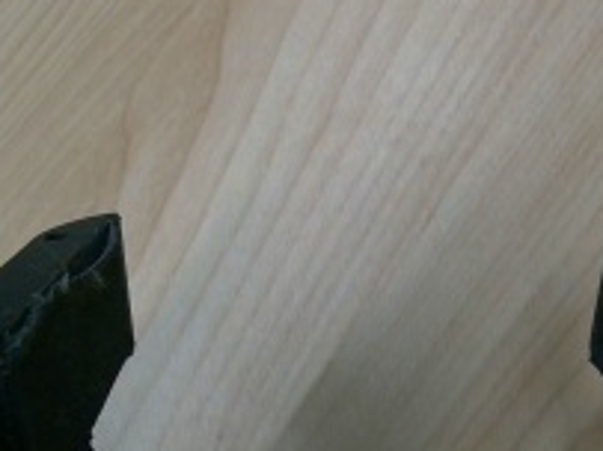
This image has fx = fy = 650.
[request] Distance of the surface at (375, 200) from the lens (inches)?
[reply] Roughly 5.4 in.
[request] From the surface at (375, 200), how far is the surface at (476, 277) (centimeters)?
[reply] Roughly 2.7 cm.
